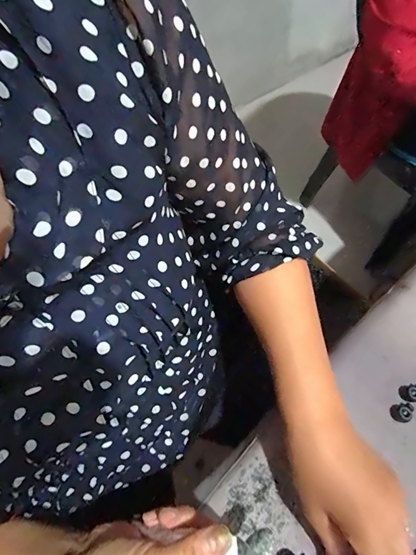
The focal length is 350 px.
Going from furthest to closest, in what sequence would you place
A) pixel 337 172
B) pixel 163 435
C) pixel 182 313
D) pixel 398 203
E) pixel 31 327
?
1. pixel 337 172
2. pixel 398 203
3. pixel 163 435
4. pixel 182 313
5. pixel 31 327

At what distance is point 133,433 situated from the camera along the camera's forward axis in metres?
0.33

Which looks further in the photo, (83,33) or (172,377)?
(172,377)

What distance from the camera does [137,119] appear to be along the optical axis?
0.19m

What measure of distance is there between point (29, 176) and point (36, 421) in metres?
0.15

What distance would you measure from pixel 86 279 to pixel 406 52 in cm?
66.2

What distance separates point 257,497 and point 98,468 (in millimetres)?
144

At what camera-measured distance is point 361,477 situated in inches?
10.33

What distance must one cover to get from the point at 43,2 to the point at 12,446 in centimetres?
23.4

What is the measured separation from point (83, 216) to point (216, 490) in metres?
0.27

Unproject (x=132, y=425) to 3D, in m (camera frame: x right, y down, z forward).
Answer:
(-0.067, 0.132, 0.324)

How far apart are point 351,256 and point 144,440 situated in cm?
93.0

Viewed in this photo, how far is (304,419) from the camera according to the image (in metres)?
0.29

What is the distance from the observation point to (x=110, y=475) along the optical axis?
341mm

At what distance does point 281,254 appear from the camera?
0.33m

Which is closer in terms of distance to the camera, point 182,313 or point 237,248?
point 182,313

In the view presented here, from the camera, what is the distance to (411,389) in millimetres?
356

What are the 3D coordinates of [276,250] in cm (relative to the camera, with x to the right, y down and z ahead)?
(6.4, -2.6, 32.5)

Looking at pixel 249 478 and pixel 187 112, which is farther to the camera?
pixel 249 478

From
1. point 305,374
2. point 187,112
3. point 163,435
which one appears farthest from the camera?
point 163,435

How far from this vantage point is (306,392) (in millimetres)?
295

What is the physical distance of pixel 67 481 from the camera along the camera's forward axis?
0.31 m

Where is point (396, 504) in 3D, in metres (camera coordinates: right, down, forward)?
(0.134, 0.160, 0.253)
